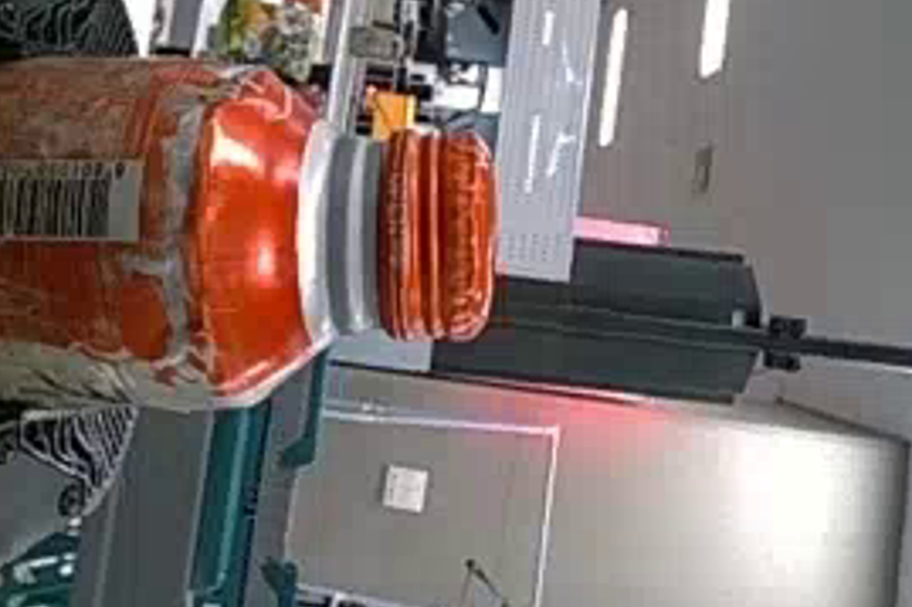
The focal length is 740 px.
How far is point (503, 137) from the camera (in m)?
1.638
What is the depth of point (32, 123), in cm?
12.9
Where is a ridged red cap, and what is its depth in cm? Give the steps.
Pixel: (439, 174)
Opposite edges: (439, 137), (439, 337)
Size in pixels = 337 - 137 = 200 px
True size ≈ 3.7 cm
Depth = focal length × true size / size in pixels = 740 × 3.7 / 200 = 13.7 cm
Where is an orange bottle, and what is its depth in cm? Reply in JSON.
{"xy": [93, 228], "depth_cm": 12.1}
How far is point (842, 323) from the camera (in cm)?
269.1
